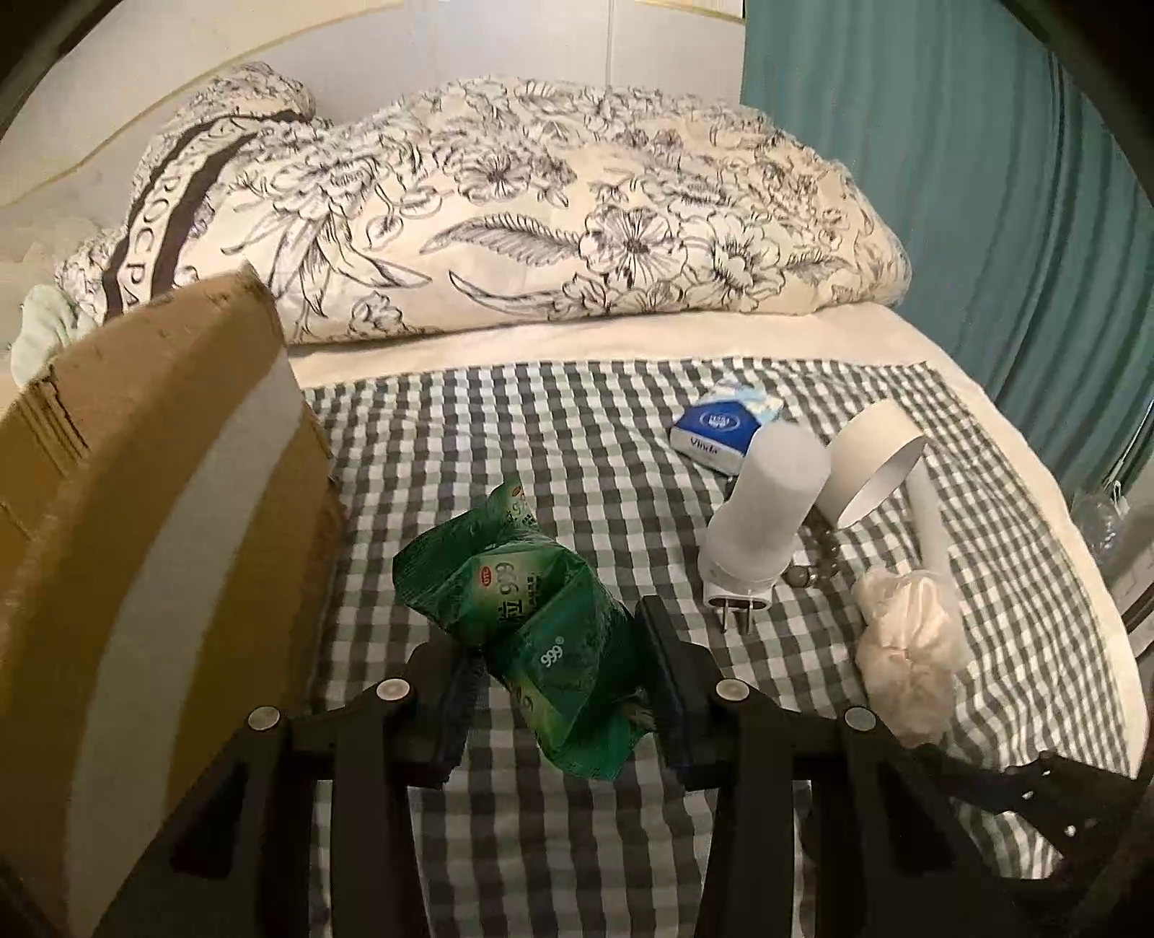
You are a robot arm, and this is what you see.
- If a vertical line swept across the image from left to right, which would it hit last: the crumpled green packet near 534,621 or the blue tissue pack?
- the blue tissue pack
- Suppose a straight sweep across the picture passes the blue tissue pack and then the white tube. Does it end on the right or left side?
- right
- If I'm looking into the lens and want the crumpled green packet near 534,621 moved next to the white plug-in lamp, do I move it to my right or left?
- left
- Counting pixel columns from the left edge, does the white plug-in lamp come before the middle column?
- no
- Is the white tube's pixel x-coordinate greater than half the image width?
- yes
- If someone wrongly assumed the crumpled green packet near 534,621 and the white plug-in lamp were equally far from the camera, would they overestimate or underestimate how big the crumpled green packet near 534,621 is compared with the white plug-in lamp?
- overestimate
